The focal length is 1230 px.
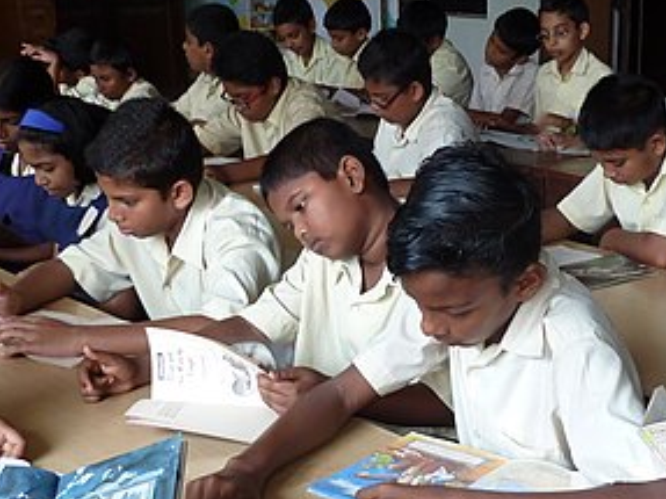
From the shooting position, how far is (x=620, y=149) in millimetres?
2927

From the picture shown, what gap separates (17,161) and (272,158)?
1716 millimetres

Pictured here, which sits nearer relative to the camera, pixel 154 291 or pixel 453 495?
pixel 453 495

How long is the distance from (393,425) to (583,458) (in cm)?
64

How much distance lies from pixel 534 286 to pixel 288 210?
61 centimetres

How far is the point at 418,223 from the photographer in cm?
157

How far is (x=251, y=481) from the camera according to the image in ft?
5.13

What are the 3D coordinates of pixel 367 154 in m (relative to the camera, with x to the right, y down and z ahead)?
(0.06, -0.16, 2.12)

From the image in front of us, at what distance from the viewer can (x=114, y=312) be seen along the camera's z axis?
2.81 metres

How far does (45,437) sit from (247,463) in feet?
1.36

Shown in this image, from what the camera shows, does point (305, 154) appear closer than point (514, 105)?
Yes

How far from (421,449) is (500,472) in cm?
18

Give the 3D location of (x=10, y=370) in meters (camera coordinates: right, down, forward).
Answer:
(-0.55, 0.21, 2.20)

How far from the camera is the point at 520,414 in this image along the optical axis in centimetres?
171

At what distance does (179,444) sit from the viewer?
1.60m

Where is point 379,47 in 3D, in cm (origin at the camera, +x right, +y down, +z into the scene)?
(15, -63, 390)

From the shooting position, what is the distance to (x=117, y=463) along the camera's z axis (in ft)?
5.26

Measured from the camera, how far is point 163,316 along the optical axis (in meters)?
2.71

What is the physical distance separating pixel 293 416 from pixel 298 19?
4.38 metres

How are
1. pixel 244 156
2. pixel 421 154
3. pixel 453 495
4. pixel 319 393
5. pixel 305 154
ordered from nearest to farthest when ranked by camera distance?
pixel 453 495 → pixel 319 393 → pixel 305 154 → pixel 421 154 → pixel 244 156

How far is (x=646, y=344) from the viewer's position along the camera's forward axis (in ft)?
7.41

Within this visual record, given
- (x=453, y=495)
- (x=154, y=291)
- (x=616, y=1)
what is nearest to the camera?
(x=453, y=495)

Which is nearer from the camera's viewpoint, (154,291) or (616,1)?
(154,291)
